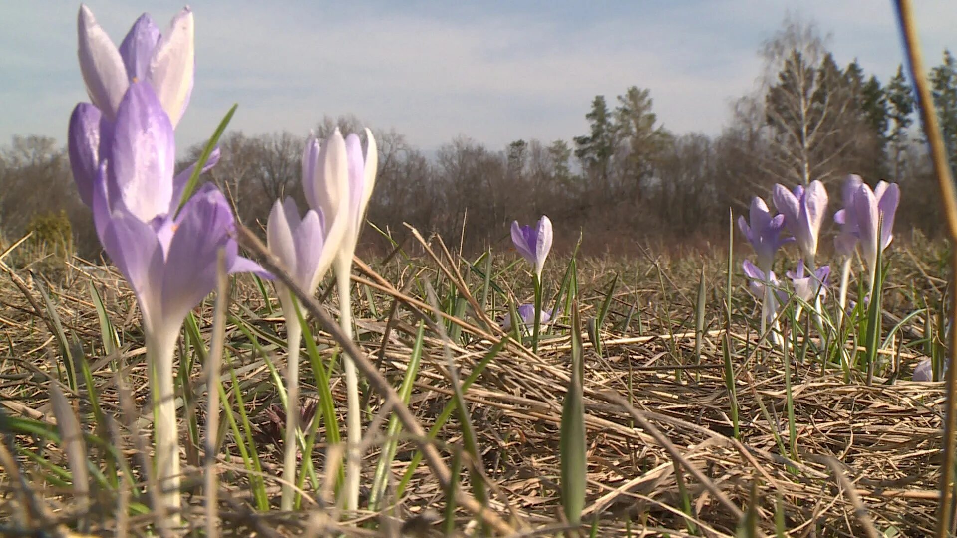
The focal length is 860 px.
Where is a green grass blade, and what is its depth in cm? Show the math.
Position in the image: (574, 432)
Edge pixels: (572, 522), (576, 302)
Size in the image = √((576 − 572)² + (522 − 302)²) = 220 px
True size ≈ 5.8 cm
Distance from the camera = focal length × true size / size in the image = 860 × 5.8 / 220 = 22.7 cm
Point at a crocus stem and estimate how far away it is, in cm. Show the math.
Position in the image: (349, 388)
Edge pixels: (347, 257), (355, 508)
Size in the image = √((355 − 347)² + (508 − 257)²) = 251 px
True size ≈ 7.5 cm
Distance from the camera = focal length × true size / size in the image = 860 × 7.5 / 251 = 25.7 cm
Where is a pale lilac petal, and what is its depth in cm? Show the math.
Position in the image: (143, 154)
Edge pixels: (139, 82), (146, 221)
Size in the image = √((146 − 139)² + (221 − 82)²) = 139 px
True size ≈ 3.5 cm
Distance from the camera = focal length × true size / size in the image = 860 × 3.5 / 139 = 21.7 cm
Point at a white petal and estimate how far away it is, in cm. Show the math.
Position in the image: (174, 66)
Edge pixels: (173, 126), (184, 9)
Size in the image = √((184 − 173)² + (126 − 9)²) = 118 px
True size ≈ 3.3 cm
Distance from the camera = focal length × true size / size in the image = 860 × 3.3 / 118 = 24.1 cm
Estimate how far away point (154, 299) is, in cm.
22.4
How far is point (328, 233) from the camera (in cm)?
26.1
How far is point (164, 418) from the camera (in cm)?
22.1
